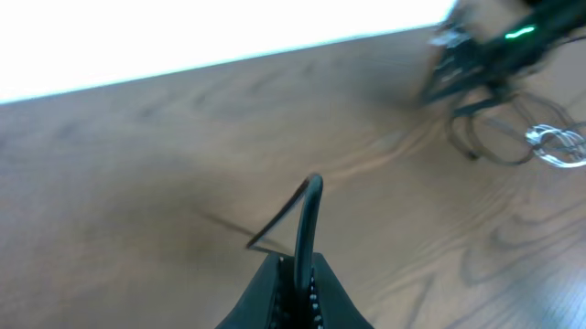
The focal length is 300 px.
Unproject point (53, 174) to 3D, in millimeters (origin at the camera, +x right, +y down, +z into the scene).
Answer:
(-327, 12, 397)

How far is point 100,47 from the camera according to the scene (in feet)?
1.541

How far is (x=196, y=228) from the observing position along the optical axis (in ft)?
1.284

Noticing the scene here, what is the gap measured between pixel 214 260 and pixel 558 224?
22.87 inches

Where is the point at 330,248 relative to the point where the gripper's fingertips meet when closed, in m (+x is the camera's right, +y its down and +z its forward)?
(0.050, 0.082, 0.317)

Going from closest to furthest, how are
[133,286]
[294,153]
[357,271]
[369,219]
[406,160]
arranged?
1. [133,286]
2. [357,271]
3. [369,219]
4. [294,153]
5. [406,160]

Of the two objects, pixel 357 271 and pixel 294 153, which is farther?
pixel 294 153

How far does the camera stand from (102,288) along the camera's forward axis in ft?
1.084

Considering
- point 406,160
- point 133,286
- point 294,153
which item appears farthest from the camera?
point 406,160

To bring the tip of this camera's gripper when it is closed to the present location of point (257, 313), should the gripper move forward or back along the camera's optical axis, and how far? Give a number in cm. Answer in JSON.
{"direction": "back", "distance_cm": 3.5}

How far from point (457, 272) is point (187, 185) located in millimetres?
410

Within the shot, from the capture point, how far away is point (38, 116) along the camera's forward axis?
1.462 ft

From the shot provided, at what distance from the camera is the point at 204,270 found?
363mm

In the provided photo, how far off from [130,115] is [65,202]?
16.6 centimetres

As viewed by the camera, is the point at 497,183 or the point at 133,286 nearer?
the point at 133,286

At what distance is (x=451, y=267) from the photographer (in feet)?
1.409

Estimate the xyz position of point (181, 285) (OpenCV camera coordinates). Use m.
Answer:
(-0.134, 0.142, 0.348)

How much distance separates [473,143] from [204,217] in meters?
0.539

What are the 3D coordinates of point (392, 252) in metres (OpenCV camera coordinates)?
(0.139, 0.126, 0.427)

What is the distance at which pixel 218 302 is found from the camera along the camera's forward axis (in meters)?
0.345

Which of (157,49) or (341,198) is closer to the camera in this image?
(341,198)

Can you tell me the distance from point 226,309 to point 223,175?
188 millimetres

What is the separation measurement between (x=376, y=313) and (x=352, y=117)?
348 millimetres

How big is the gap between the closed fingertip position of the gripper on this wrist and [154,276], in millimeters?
318

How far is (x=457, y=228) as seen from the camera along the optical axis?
1.548 ft

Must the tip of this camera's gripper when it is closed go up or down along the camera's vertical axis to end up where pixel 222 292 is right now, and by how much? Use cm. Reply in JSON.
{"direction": "down", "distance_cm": 11.8}

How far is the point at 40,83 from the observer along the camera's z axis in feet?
1.517
